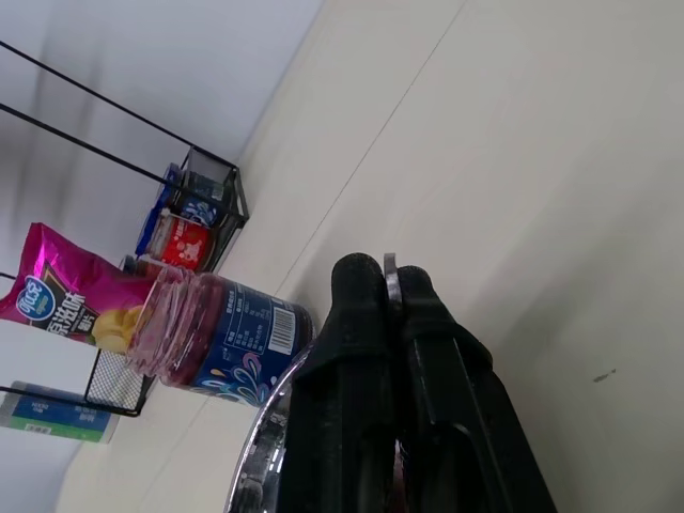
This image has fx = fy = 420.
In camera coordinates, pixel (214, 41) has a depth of 56.4 cm.
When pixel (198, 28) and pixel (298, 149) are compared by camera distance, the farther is pixel (198, 28).
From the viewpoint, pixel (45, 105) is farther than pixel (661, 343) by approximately 45.1 cm.
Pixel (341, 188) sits 28.2 cm from the camera.
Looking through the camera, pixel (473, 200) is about 17.0 cm away.
